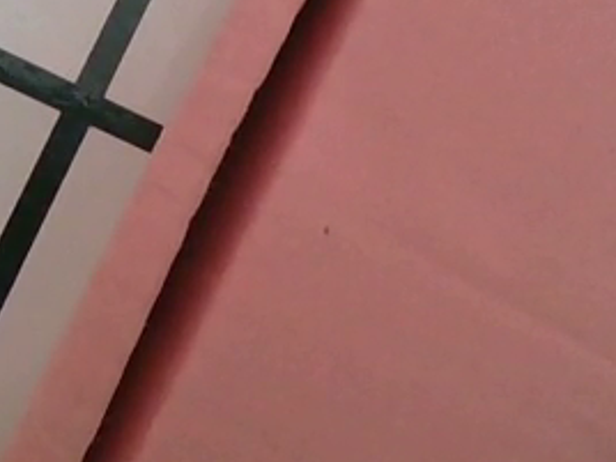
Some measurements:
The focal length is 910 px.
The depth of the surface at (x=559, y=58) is 10 centimeters.
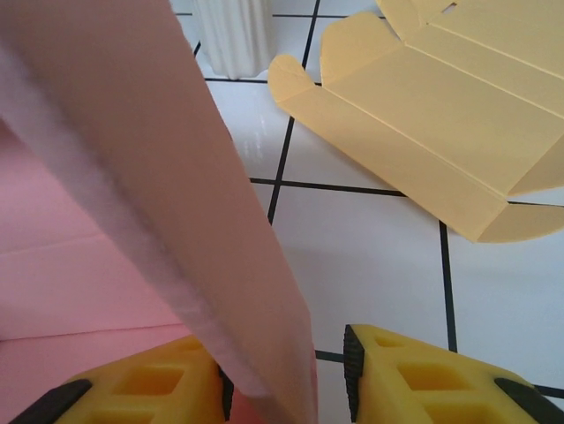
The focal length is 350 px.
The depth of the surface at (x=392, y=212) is 21 centimeters.
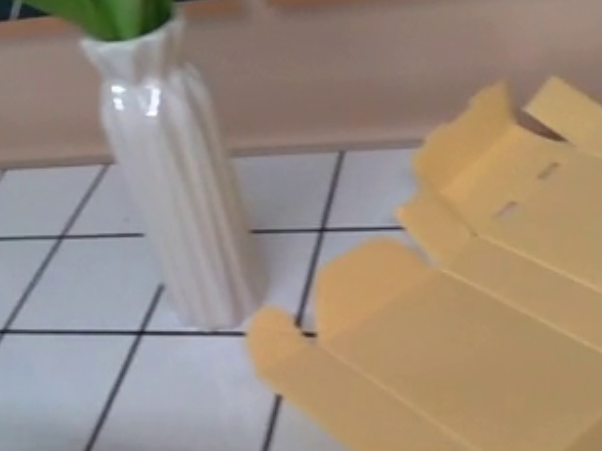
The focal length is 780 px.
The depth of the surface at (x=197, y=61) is 63 centimeters.
